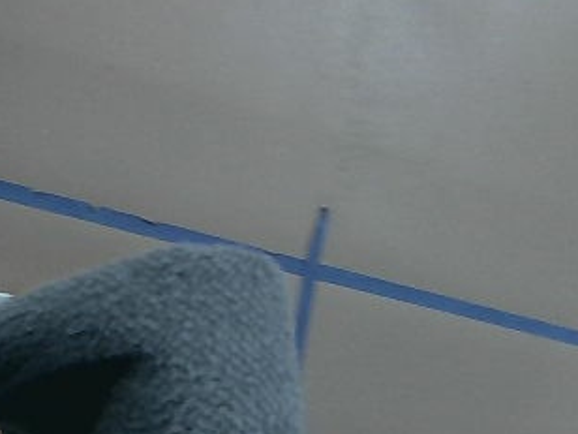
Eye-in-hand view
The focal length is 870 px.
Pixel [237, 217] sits 50 centimeters from the camera.
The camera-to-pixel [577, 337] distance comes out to 60 centimeters.
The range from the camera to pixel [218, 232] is 49 centimeters.
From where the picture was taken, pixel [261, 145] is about 51 centimeters away.
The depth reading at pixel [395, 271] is 54 centimeters.
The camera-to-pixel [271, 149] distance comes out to 51 centimeters.
